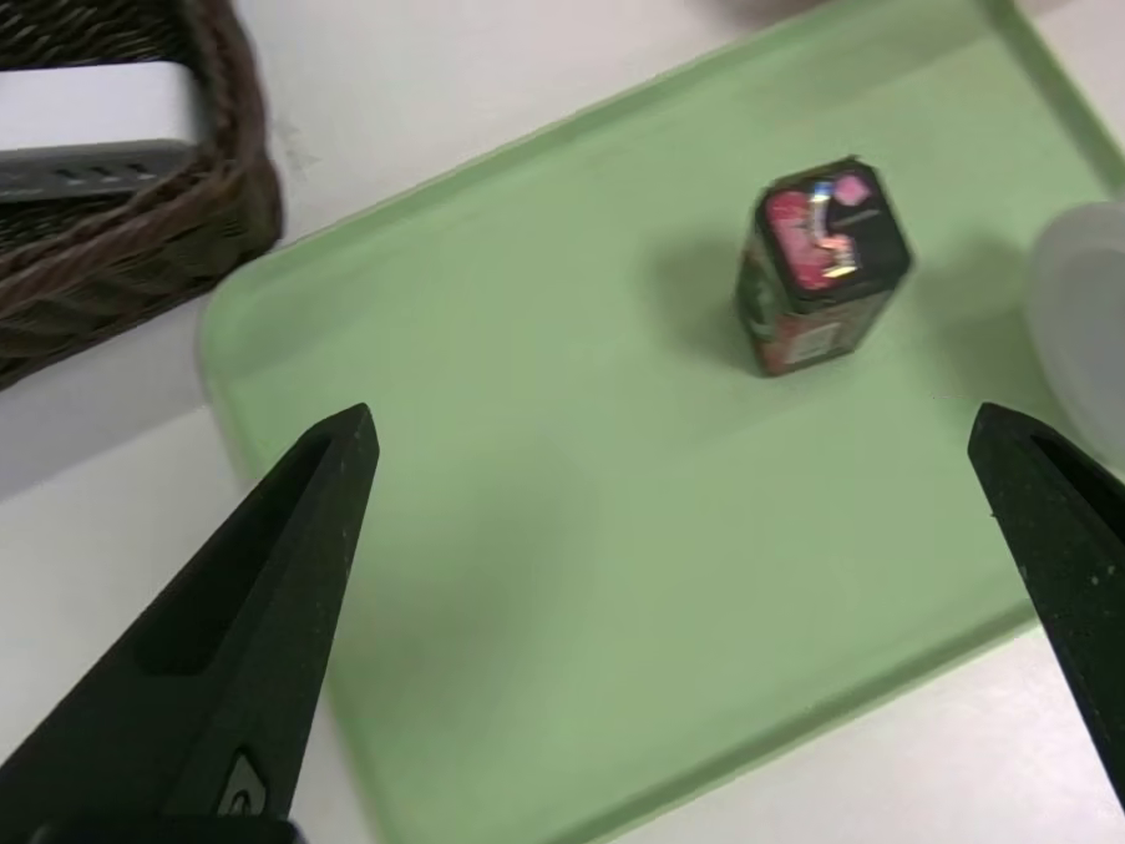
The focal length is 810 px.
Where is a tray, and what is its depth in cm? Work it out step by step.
Pixel: (616, 499)
Edges: (576, 115), (851, 713)
Size in the image = sqrt((851 - 576)^2 + (713 - 115)^2) = 658 px
True size: about 27.4 cm
Depth = focal length * true size / size in the image = 810 * 27.4 / 658 = 33.7 cm
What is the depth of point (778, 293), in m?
0.265
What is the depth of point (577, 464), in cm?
32.6
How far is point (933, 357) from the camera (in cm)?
32.6
